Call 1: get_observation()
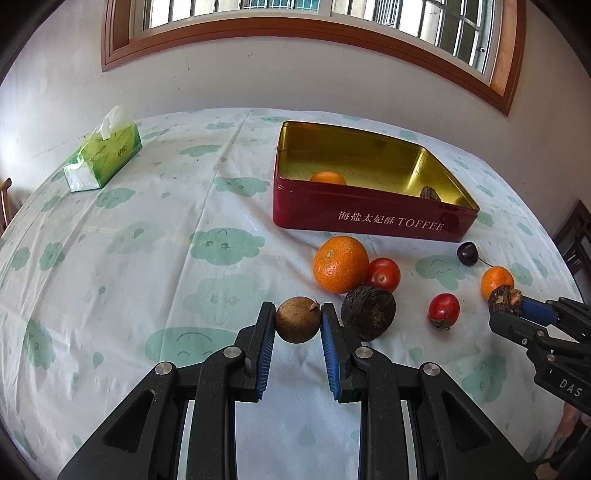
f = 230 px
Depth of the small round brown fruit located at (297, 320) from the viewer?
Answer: The range from the camera to the small round brown fruit located at (297, 320) is 107 mm.
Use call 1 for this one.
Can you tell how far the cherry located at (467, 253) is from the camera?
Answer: Measured from the camera, the cherry located at (467, 253) is 198 mm away.
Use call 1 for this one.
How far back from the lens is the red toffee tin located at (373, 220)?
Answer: The photo places the red toffee tin located at (373, 220) at a depth of 205 mm.
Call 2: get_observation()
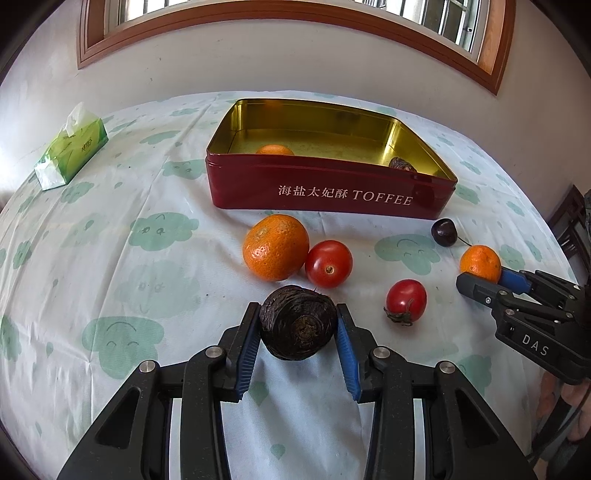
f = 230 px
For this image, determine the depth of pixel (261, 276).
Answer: Relative to the camera, pixel (261, 276) sits at a depth of 134 mm.
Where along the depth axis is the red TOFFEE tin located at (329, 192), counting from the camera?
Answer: The distance from the camera to the red TOFFEE tin located at (329, 192) is 178 mm.
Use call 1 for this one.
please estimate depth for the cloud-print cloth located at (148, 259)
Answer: The cloud-print cloth located at (148, 259) appears at a camera distance of 172 mm.
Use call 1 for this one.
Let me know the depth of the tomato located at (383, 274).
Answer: The distance between the camera and the tomato located at (383, 274) comes out to 156 mm.
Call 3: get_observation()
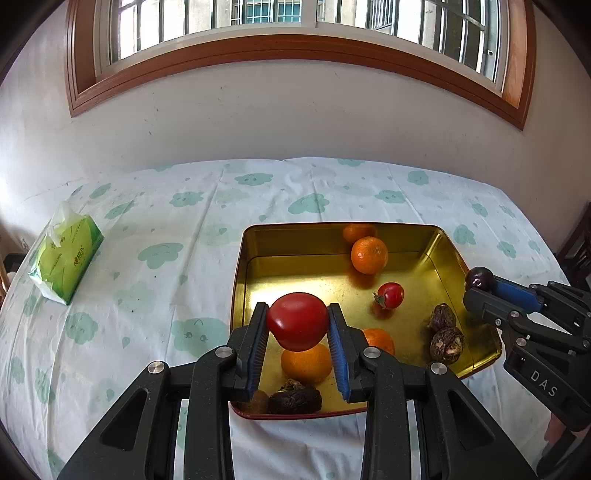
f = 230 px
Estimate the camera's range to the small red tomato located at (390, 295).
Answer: As far as I can tell, the small red tomato located at (390, 295) is 207 mm from the camera.
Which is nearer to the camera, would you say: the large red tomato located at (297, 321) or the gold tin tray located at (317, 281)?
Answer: Between the large red tomato located at (297, 321) and the gold tin tray located at (317, 281), the lens is nearest to the large red tomato.
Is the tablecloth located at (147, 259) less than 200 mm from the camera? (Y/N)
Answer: N.
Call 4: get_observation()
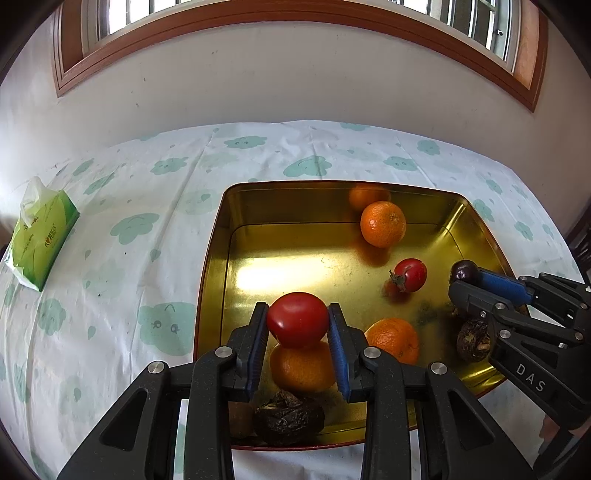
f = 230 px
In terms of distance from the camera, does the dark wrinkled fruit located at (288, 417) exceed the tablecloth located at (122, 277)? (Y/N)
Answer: N.
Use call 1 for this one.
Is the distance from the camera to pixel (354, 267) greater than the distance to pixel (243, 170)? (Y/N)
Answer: N.
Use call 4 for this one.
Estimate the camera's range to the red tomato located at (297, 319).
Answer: Relative to the camera, the red tomato located at (297, 319) sits at a depth of 100 mm.
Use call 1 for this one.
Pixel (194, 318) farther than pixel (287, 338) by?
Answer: Subtracting the depth of pixel (287, 338) from that of pixel (194, 318) gives 34 mm.
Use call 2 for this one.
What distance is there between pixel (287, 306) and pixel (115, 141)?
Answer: Going straight from pixel (287, 306) to pixel (115, 141) covers 426 mm.
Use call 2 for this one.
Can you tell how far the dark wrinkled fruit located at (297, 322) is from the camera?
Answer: The distance between the lens and the dark wrinkled fruit located at (297, 322) is 101 mm.
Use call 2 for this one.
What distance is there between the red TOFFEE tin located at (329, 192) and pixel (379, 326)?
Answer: Pixel (379, 326) lies at a distance from the red TOFFEE tin located at (329, 192) of about 109 mm.
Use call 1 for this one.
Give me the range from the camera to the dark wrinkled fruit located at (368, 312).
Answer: In camera coordinates, the dark wrinkled fruit located at (368, 312) has a depth of 134 mm.
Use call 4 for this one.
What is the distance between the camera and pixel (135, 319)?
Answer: The range from the camera to pixel (135, 319) is 145 mm.
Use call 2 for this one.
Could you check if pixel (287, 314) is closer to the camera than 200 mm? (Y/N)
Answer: Y.
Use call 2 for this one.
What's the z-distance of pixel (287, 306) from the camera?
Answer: Looking through the camera, pixel (287, 306) is about 102 mm away.
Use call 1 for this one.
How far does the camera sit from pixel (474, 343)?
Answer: As far as I can tell, pixel (474, 343) is 144 mm from the camera.
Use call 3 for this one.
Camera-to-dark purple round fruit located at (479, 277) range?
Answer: As far as I can tell, the dark purple round fruit located at (479, 277) is 128 mm from the camera.
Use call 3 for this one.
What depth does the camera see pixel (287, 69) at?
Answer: The camera is separated from pixel (287, 69) by 408 mm.
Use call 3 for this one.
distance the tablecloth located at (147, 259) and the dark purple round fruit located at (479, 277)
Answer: distance from the tablecloth located at (147, 259) to the dark purple round fruit located at (479, 277) is roughly 358 mm
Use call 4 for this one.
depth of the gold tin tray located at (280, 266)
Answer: The estimated depth of the gold tin tray located at (280, 266) from the camera is 186 mm.
